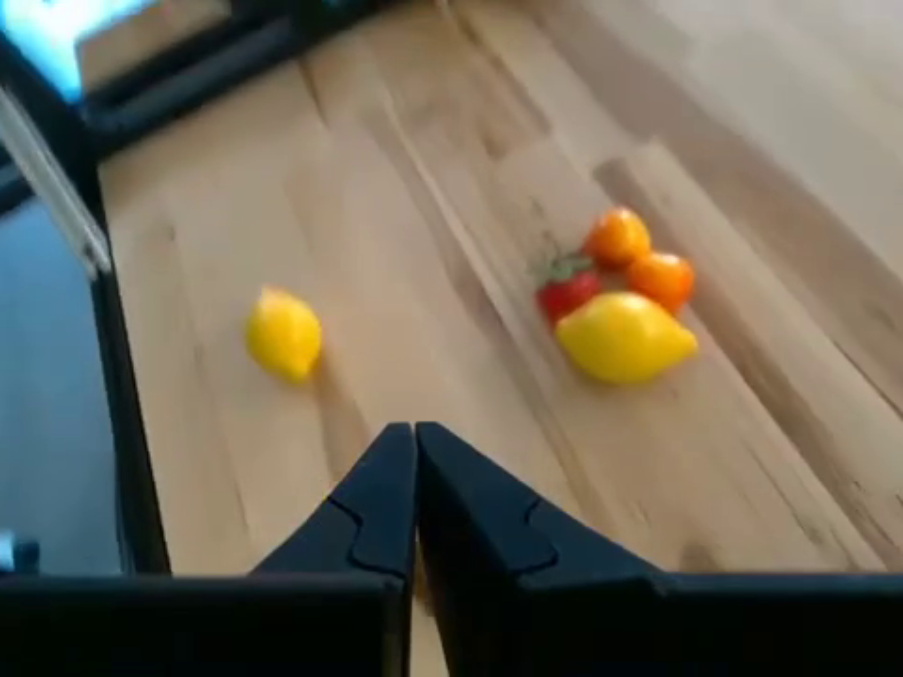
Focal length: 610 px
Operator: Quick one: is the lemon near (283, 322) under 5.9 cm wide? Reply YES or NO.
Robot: YES
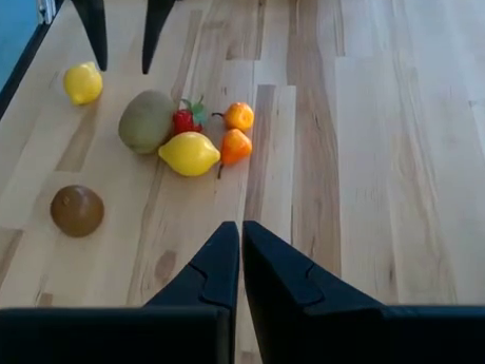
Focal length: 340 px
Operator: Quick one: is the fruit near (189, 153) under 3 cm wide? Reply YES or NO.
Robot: NO
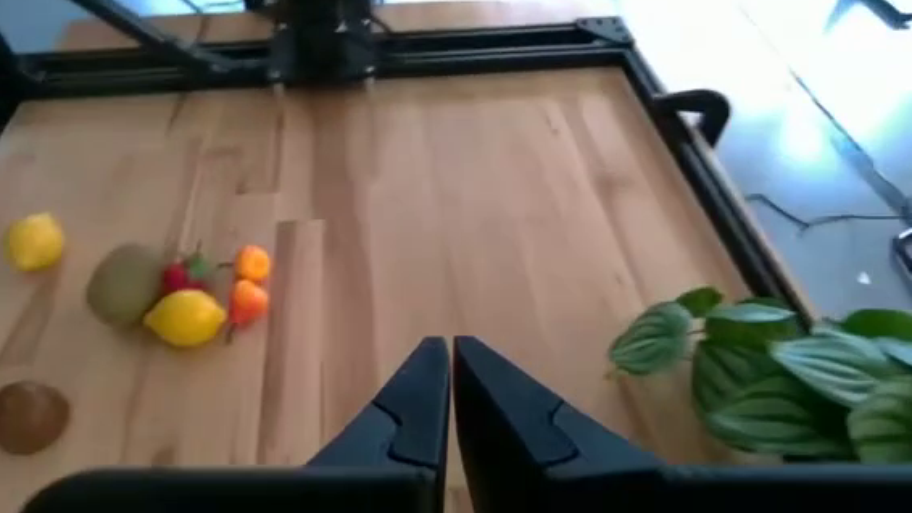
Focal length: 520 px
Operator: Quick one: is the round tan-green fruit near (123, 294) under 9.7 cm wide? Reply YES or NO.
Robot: YES
